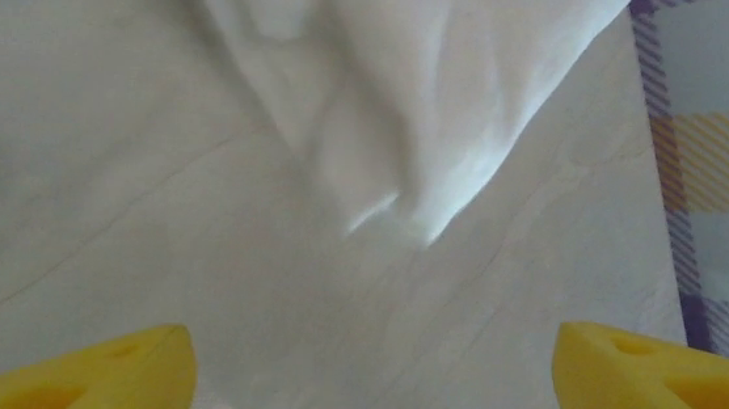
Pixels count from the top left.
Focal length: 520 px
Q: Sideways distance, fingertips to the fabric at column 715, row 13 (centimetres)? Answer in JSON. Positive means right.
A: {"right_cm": 25.1}
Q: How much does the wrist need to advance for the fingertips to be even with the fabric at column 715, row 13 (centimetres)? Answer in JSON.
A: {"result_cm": 30.9}
